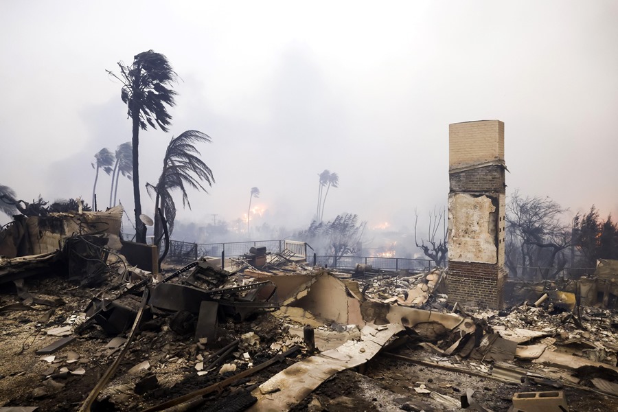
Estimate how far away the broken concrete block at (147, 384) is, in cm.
432.0
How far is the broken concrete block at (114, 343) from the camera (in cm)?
584.2
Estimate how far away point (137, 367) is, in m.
5.00
